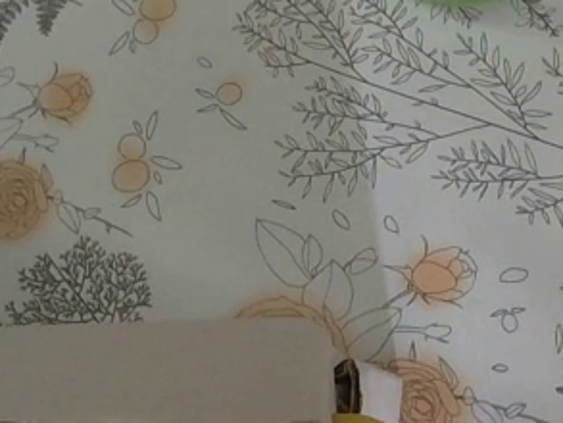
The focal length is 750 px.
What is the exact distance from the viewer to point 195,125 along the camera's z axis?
9.86 inches

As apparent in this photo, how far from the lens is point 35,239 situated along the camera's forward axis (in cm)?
25.2

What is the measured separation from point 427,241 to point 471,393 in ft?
0.152

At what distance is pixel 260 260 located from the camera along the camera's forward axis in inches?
9.34

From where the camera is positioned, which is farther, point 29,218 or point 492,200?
point 29,218

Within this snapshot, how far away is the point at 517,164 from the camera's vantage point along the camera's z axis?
9.04 inches

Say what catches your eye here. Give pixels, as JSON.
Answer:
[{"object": "low standing wall", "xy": [4, 377]}]

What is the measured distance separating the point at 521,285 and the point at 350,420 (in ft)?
0.480

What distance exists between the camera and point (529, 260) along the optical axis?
0.733 feet

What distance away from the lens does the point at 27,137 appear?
0.260 metres

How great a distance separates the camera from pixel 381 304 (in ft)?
0.749

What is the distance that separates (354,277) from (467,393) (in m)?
0.047

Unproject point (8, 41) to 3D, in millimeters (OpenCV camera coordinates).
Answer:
(-97, -61, 269)

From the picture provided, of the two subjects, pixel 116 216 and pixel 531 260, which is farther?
pixel 116 216

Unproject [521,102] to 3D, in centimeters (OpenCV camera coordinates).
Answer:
(7.6, -3.4, 23.3)

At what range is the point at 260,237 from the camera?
23.9 centimetres

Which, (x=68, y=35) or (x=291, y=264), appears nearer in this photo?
(x=291, y=264)

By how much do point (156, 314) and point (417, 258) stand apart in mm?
83
